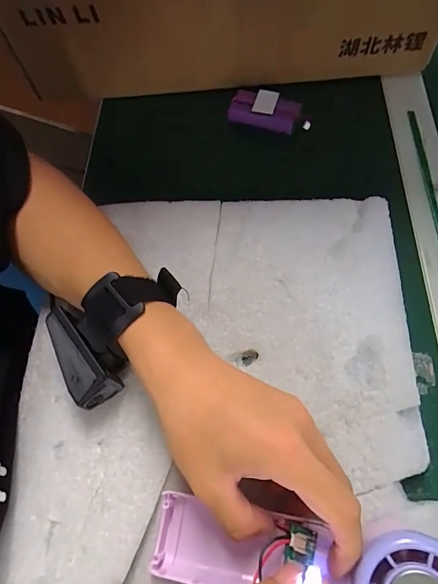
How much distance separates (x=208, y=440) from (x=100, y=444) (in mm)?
97

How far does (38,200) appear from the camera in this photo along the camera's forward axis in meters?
0.272

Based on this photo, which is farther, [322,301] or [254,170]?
[254,170]

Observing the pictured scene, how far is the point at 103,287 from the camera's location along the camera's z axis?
0.747ft

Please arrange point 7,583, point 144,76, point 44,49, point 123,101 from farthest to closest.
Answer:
1. point 144,76
2. point 123,101
3. point 44,49
4. point 7,583

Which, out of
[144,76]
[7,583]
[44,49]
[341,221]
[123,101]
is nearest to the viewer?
[7,583]

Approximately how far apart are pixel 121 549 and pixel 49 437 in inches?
3.33

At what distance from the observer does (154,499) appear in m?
0.230

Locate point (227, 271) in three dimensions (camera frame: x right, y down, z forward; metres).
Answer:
(0.007, -0.017, 0.295)

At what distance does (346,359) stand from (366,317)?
0.122 ft

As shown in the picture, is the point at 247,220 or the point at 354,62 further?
the point at 354,62

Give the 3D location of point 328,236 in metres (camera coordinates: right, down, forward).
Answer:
(0.090, -0.046, 0.301)

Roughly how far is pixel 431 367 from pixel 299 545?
0.155 metres

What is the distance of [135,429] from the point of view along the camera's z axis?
0.251 metres

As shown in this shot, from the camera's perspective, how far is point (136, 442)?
247mm

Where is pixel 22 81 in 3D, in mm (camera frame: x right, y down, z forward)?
(-366, -393, 690)

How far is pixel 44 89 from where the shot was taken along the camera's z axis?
0.383 m

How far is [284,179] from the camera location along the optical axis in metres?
0.441

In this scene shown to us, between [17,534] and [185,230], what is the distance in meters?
0.240

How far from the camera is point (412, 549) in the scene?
0.559ft

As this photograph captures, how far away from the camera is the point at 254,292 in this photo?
0.939 feet

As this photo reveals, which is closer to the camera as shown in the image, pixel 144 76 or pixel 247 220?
pixel 247 220

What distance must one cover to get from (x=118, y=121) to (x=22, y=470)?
0.357 meters
